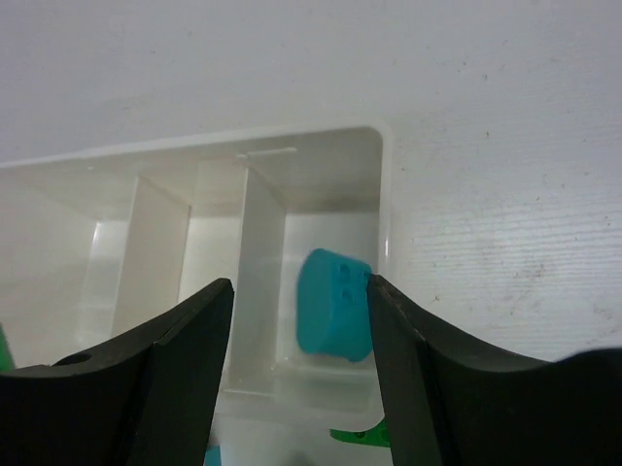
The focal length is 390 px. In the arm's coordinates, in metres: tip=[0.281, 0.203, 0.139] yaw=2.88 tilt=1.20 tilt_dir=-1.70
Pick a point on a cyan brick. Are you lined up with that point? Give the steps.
Cyan brick: at (333, 306)
Where the gripper would land if lowered straight down: (352, 308)
Error right in the image ≈ -0.010 m
Error up in the image ≈ 0.002 m
Image right, in the arm's axes = (cos(yaw), sin(yaw)) = (cos(2.88), sin(2.88)) = (-0.966, 0.259)
Image up, in the arm's axes = (-sin(yaw), cos(yaw)) = (-0.259, -0.966)
Move = error right * image right + error up * image up = -0.010 * (-0.966, 0.259) + 0.002 * (-0.259, -0.966) = (0.009, -0.005) m
New position = tip + move = (0.281, 0.203) + (0.009, -0.005) = (0.290, 0.198) m
Distance to move = sqrt(0.009^2 + (-0.005)^2) = 0.010 m
Lined up (within 0.02 m)? 0.010 < 0.02, so yes
